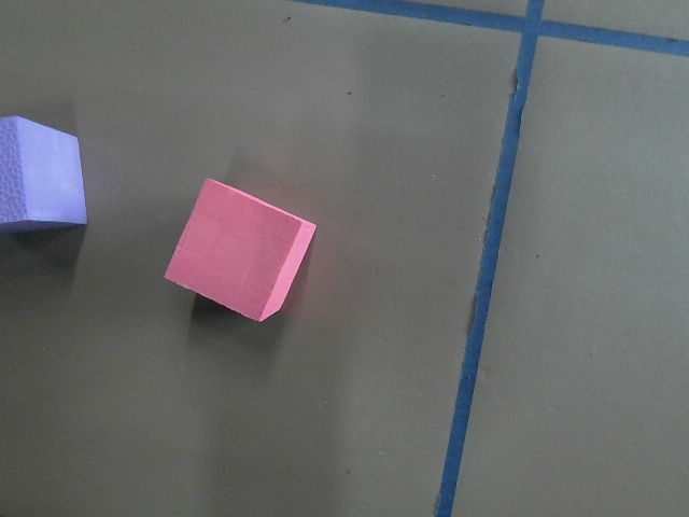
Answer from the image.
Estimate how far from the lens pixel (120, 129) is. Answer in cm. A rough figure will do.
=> 34
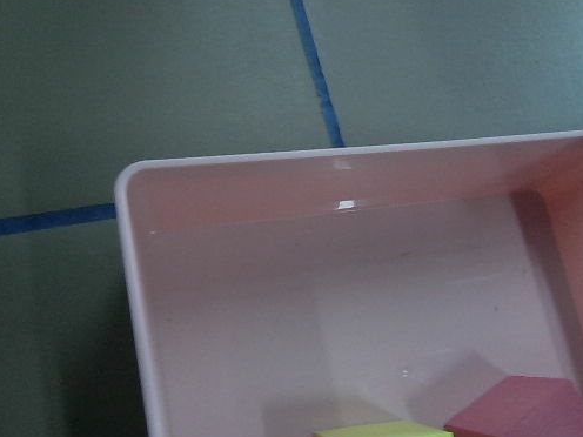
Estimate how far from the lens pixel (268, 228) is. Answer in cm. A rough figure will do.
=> 36
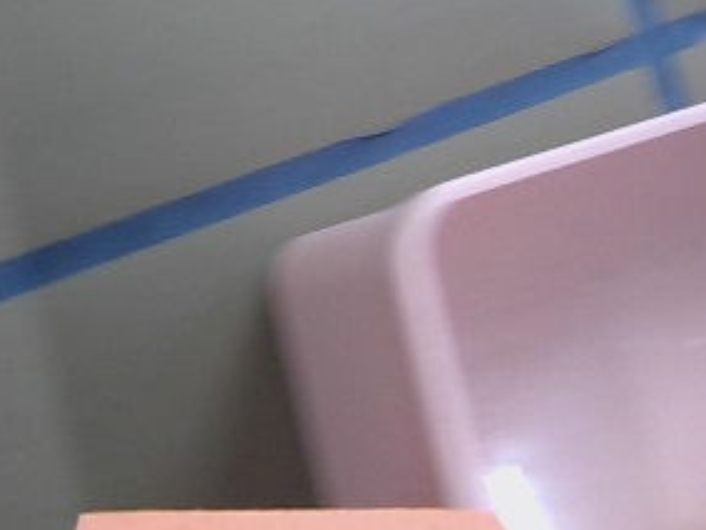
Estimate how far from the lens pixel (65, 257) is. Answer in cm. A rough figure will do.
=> 28
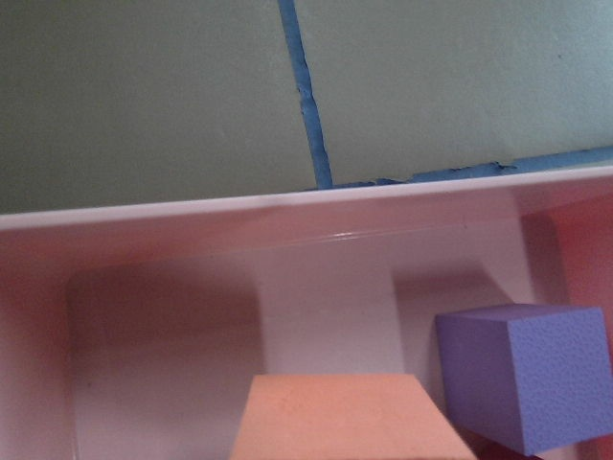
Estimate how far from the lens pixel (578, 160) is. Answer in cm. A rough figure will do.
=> 32
